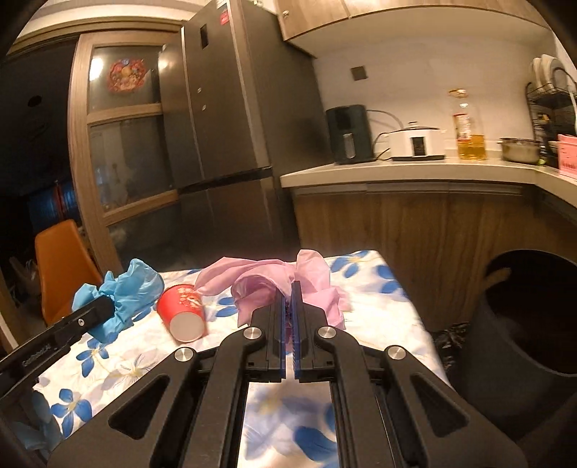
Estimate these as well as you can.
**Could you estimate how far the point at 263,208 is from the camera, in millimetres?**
About 866 millimetres.

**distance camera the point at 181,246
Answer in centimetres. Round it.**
Roughly 136 centimetres.

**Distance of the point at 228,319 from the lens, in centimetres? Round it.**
It's 31 centimetres away.

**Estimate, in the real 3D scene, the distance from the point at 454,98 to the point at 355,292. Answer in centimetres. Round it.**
About 102 centimetres.

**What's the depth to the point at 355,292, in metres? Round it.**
Its depth is about 0.34 metres.

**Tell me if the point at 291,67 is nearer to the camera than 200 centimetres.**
Yes.

